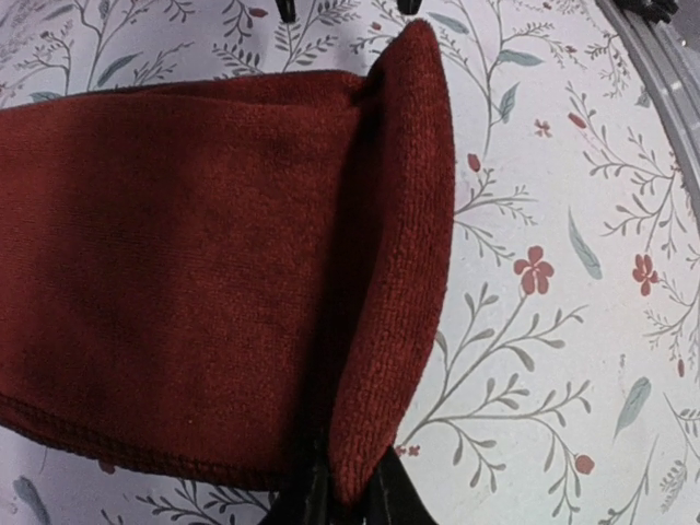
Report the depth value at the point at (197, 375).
4.0 inches
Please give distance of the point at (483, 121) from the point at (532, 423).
4.8 inches
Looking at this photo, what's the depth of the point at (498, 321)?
4.7 inches
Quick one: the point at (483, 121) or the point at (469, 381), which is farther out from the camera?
The point at (483, 121)
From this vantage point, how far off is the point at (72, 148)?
4.5 inches
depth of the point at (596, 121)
6.0 inches
